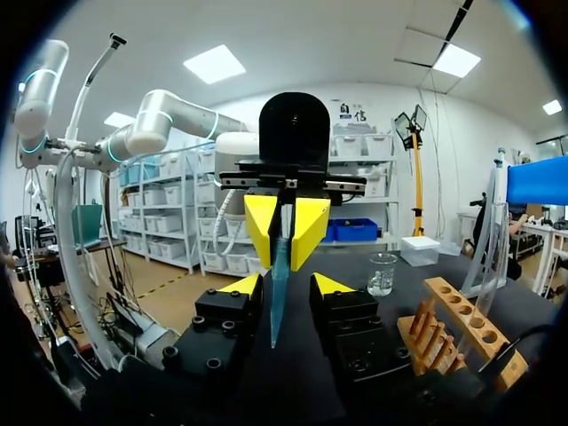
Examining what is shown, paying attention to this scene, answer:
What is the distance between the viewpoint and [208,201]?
2077 mm

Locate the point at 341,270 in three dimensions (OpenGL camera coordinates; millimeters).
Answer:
(159, -188, -520)

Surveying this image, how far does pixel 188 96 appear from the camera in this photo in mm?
2293

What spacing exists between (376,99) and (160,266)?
4.078m

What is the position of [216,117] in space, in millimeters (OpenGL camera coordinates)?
(-232, 290, -526)

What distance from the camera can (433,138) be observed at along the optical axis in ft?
6.248

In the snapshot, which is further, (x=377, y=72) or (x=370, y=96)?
(x=370, y=96)

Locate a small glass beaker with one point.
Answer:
(382, 273)

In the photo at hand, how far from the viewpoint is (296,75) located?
6.888 ft

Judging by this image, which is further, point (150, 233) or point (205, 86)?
point (150, 233)

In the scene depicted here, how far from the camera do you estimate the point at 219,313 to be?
0.074 m

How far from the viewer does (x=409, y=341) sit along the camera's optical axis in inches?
6.71

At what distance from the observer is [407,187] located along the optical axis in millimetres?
2050

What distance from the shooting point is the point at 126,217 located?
270.2cm

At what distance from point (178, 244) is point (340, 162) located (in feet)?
8.473

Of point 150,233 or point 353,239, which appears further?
point 150,233

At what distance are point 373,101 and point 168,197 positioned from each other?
3.184 meters

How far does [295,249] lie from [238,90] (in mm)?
3042
